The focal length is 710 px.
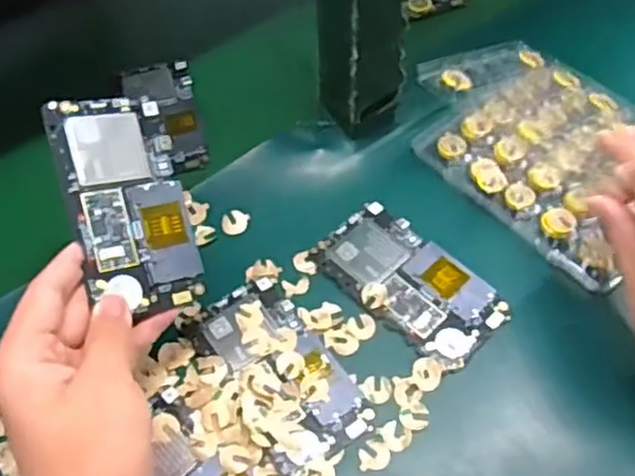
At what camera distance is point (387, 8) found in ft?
1.491

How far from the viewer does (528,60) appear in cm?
54.2

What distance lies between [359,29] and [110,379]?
0.265 meters

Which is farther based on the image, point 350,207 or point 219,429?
point 350,207

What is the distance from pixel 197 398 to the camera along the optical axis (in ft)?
1.416

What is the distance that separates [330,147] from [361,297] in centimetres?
13.1

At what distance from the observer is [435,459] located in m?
0.415

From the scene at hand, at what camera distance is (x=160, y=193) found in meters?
0.407

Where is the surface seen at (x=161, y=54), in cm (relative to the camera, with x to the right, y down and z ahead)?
(-18.9, -22.2, 85.6)

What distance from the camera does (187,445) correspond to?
413 mm

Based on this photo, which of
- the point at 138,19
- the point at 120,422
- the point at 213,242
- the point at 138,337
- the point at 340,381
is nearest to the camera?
the point at 120,422

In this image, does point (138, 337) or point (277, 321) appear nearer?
point (138, 337)

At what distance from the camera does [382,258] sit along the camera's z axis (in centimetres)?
48.3

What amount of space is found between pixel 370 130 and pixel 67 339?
0.281m

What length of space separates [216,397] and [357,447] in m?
0.090

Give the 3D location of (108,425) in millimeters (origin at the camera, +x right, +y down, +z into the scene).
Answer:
(-93, 83, 312)

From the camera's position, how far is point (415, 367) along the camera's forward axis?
44.3 centimetres

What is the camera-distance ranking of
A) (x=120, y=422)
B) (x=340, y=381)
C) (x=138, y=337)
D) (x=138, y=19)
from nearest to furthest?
(x=120, y=422) < (x=138, y=337) < (x=340, y=381) < (x=138, y=19)

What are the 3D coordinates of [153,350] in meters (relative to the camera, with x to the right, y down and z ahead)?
(-0.105, 0.072, 0.451)

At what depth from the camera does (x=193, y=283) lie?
40.8 cm

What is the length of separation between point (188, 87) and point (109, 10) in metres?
0.275

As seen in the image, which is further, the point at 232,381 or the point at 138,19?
the point at 138,19

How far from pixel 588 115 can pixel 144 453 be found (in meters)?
0.378
